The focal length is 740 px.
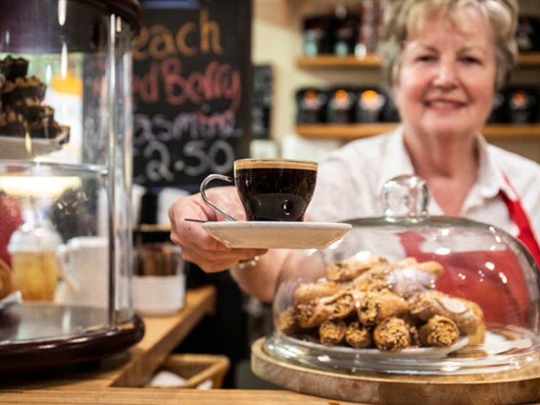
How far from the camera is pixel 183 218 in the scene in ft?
3.29

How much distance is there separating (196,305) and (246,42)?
121 centimetres

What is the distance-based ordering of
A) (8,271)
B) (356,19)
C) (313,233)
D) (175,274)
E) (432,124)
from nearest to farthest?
(313,233), (8,271), (432,124), (175,274), (356,19)

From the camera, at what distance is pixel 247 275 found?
1.47 m

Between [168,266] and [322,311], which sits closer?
[322,311]

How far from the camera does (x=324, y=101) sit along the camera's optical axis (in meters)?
4.07

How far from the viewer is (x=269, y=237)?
0.79 meters

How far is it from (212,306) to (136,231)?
51 centimetres

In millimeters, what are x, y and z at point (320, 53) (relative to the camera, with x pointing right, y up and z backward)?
(282, 837, -4164)

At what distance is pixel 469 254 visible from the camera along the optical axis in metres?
1.10

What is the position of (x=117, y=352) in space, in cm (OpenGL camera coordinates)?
(-25, -24, -120)

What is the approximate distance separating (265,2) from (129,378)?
11.2 ft

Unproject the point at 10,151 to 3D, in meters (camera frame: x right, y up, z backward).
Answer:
(-0.40, 0.08, -1.13)

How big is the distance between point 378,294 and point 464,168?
106 centimetres

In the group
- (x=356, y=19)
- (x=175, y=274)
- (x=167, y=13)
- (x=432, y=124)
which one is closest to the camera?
(x=432, y=124)

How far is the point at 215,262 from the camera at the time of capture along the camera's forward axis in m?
1.07

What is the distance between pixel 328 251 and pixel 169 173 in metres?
2.01

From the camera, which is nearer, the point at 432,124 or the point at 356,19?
the point at 432,124

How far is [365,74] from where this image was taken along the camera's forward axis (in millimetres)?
4289

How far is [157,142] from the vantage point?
3.13 m

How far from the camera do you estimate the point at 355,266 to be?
108 cm

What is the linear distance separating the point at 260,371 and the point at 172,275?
1106 mm

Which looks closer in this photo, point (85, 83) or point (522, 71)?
point (85, 83)
